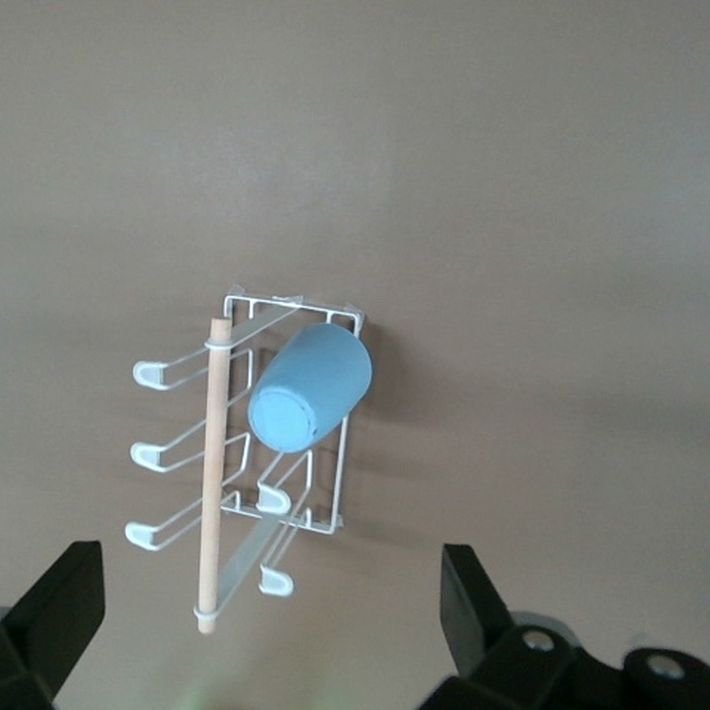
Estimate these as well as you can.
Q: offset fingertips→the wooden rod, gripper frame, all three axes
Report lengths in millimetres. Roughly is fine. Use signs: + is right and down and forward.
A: (-49, -46, 227)
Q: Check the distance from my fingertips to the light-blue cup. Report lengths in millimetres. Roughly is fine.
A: 252
